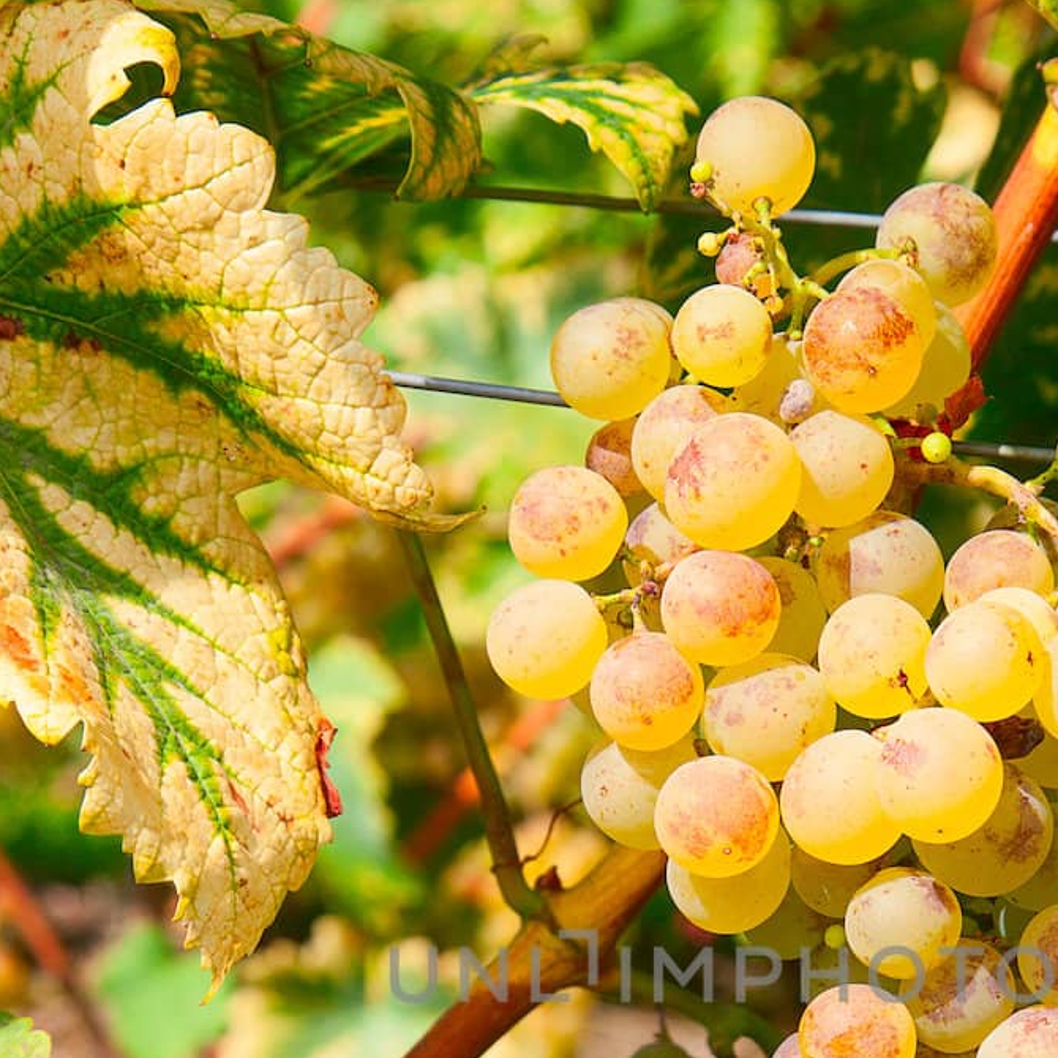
What depth does the camera see the grape bunch seen at column 891, row 856 at?
=> About 433 mm
What distance separates the grape stem seen at column 476, row 742 from the camera?
=> About 478 mm
What depth would a depth sensor at the camera report for the reddish brown vine stem seen at column 640, row 874?
=> About 470 mm
